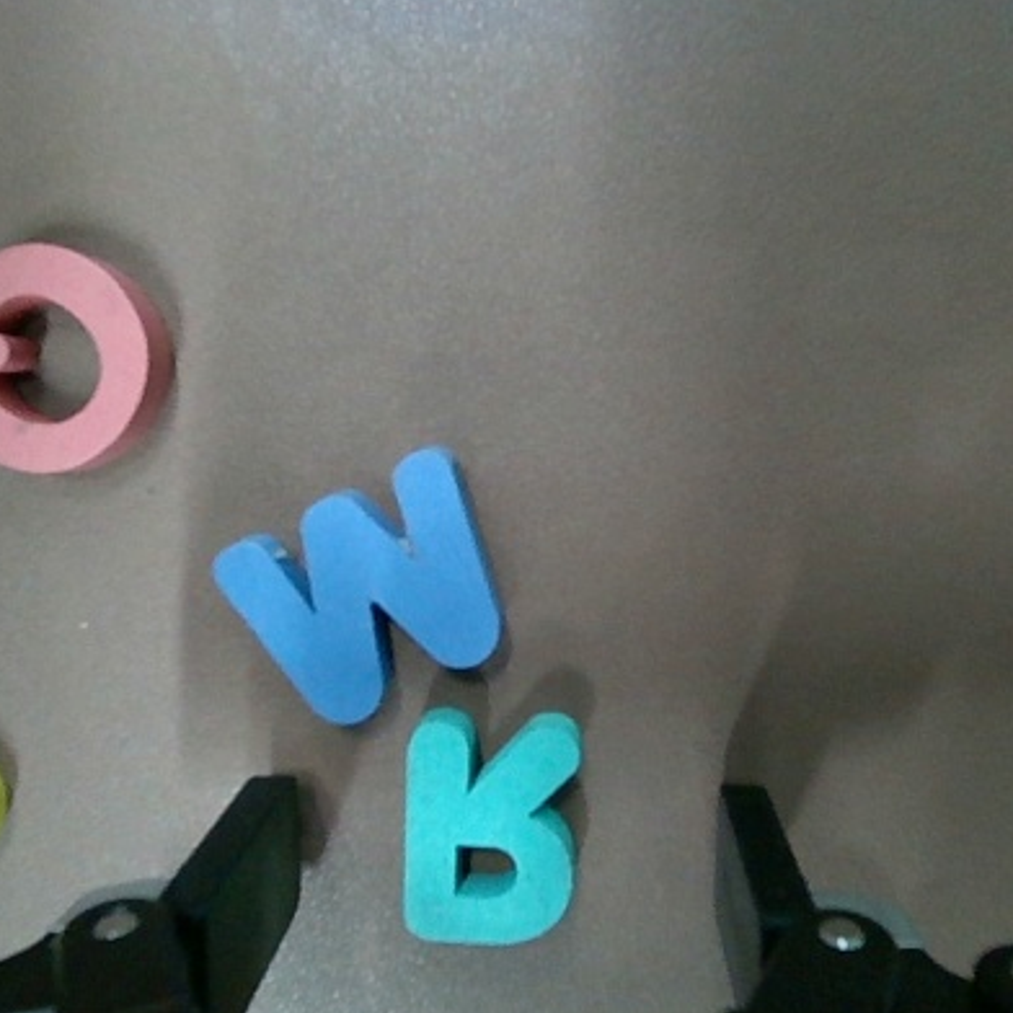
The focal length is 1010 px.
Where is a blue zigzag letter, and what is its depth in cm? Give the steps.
Pixel: (425, 574)
Endpoints: (268, 649), (480, 541)
Apparent size = √((480 − 268)² + (649 − 541)²) = 238 px
True size ≈ 3.5 cm
Depth = focal length × true size / apparent size = 1010 × 3.5 / 238 = 14.9 cm
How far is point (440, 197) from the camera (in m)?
0.144
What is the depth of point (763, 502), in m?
0.147
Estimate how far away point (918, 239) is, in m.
0.143
